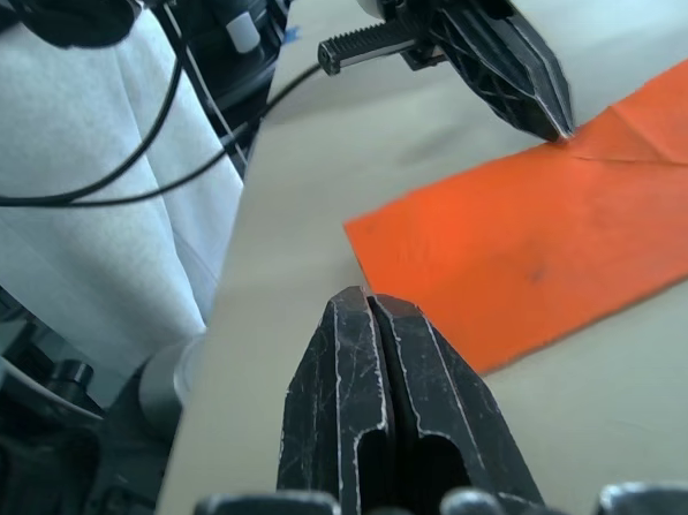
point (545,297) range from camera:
0.135 meters
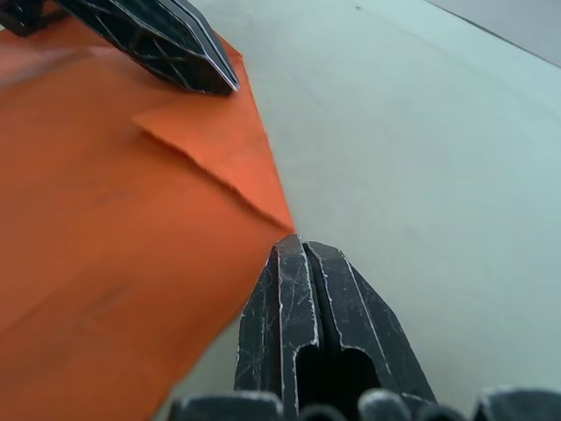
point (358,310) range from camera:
0.064 meters
